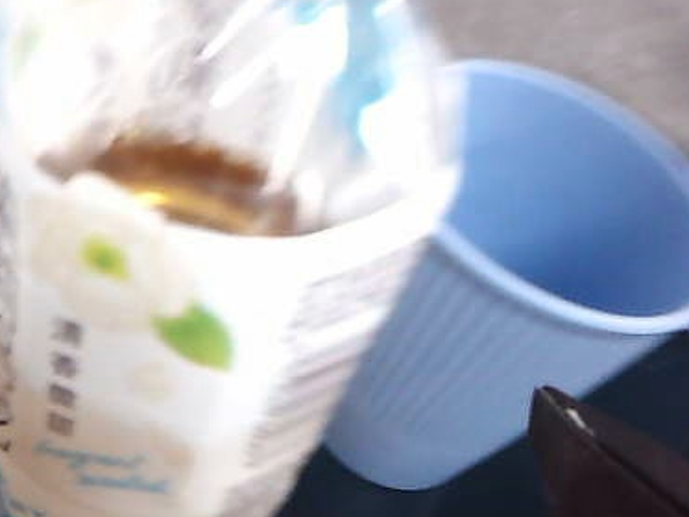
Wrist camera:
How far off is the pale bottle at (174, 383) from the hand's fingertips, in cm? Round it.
Approximately 2 centimetres
